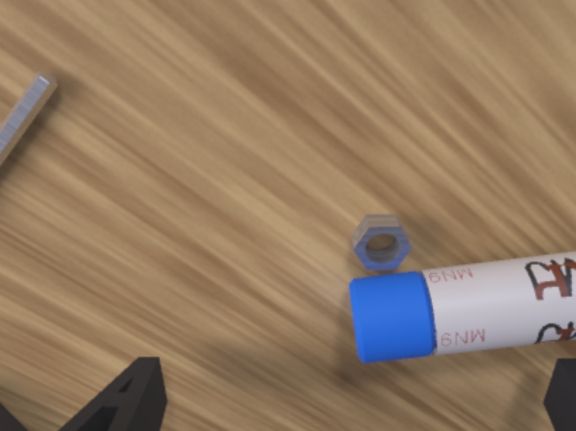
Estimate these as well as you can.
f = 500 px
depth of the marker seen at <555, 297> Answer: about 86 mm
depth of the nut seen at <386, 253> Answer: about 97 mm
depth of the point at <231, 342> Answer: about 111 mm
